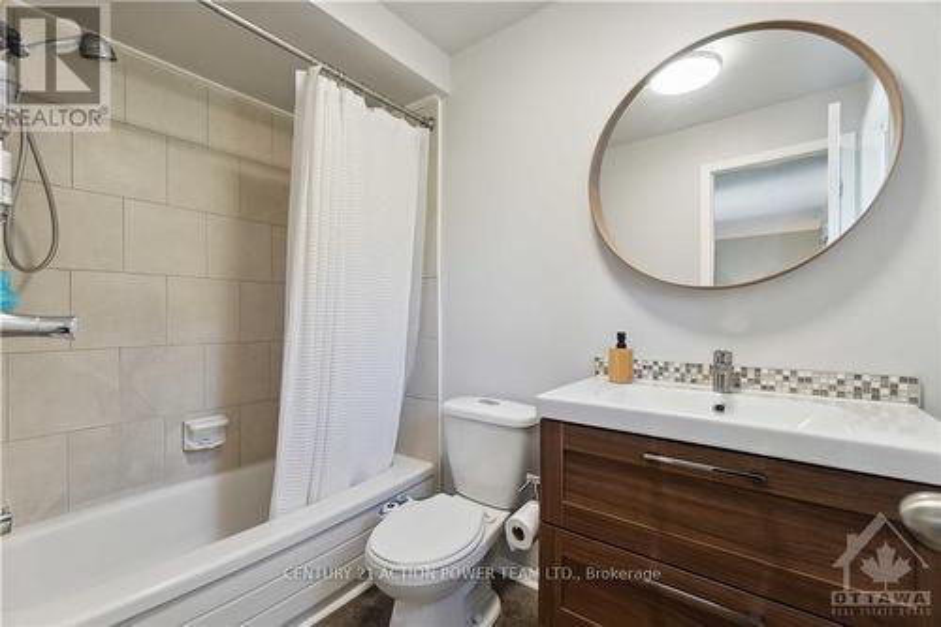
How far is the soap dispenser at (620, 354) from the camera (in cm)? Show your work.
Edges: (621, 331), (620, 384)
True size ~ 18.8 cm
Apparent size = sqrt((621 - 620)**2 + (384 - 331)**2) = 53 px
Focal length ~ 400 px
Distance = focal length * true size / apparent size = 400 * 18.8 / 53 = 141.9 cm
